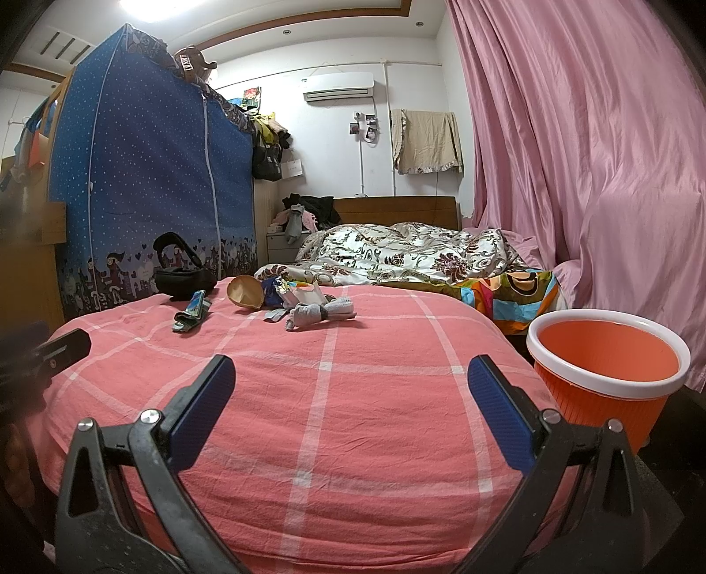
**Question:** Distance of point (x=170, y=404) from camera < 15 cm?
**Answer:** yep

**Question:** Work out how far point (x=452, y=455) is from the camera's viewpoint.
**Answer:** 12.9 cm

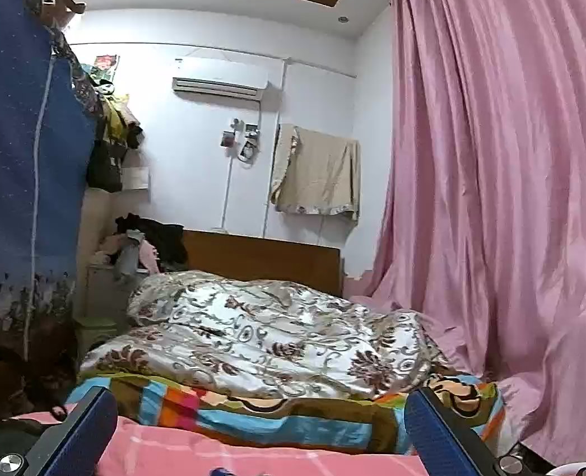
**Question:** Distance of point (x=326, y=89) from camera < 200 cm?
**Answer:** nope

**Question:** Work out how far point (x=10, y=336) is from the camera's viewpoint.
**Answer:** 82.7 cm

